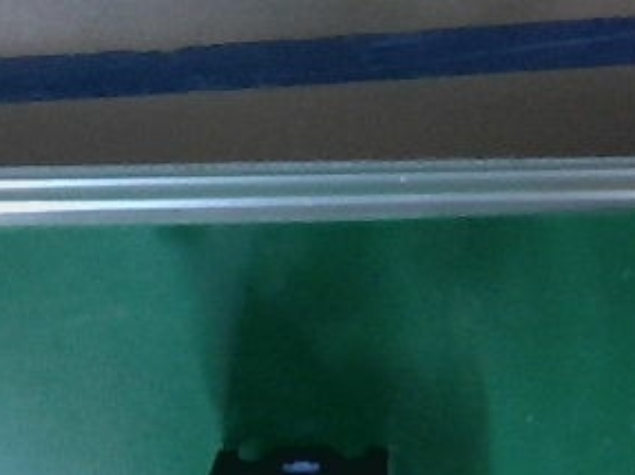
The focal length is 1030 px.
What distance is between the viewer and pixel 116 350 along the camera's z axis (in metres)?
0.164

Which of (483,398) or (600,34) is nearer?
(483,398)

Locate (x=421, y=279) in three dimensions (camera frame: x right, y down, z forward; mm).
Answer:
(16, 6, 157)

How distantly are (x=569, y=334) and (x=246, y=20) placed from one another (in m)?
0.099

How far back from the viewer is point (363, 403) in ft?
0.541

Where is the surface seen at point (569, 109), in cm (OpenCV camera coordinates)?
(5.3, -2.7, 21.7)

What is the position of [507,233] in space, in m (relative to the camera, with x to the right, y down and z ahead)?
(0.028, -0.001, 0.154)

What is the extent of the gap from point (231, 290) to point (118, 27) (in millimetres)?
83

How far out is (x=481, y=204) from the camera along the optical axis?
0.153 metres

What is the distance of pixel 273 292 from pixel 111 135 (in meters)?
0.082

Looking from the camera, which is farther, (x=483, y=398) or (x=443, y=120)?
(x=443, y=120)

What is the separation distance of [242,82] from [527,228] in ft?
0.286

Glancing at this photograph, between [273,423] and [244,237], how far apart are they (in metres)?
0.032

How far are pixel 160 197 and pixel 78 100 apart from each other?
0.074m

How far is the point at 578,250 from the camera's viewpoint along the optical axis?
15.4cm

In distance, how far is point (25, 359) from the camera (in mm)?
166

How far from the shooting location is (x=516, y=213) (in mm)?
153

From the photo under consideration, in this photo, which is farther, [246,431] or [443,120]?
[443,120]

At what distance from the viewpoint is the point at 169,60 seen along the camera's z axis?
21.9cm

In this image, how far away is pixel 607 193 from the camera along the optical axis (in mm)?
153

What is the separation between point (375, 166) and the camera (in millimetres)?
170
